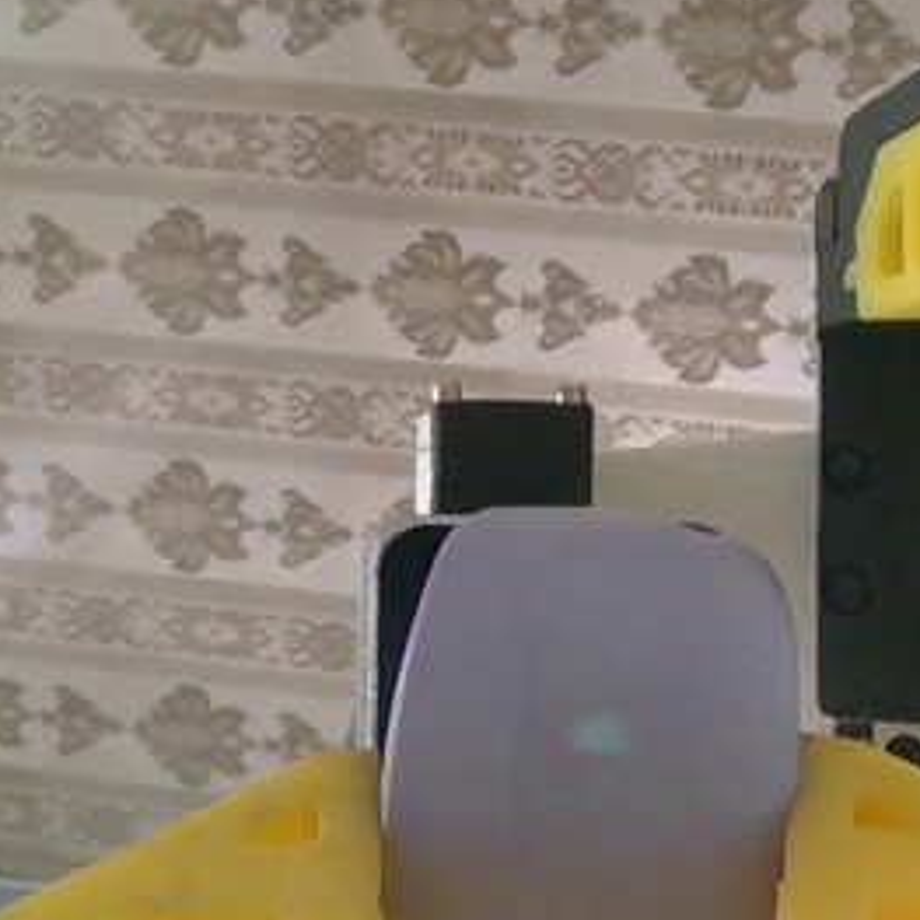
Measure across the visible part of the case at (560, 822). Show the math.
Real span ≈ 2.4 cm
Edge pixels: (383, 822), (788, 822)
Apparent span = 788 − 383 = 405 px
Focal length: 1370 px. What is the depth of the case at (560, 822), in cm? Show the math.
Distance from the camera = focal length × real span / apparent span = 1370 × 2.4 / 405 = 8.1 cm
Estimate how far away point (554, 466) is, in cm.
19.0
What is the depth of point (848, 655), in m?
0.18
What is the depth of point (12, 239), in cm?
72.2
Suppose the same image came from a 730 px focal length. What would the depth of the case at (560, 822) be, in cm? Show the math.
Distance from the camera = focal length × real span / apparent span = 730 × 2.4 / 405 = 4.3 cm
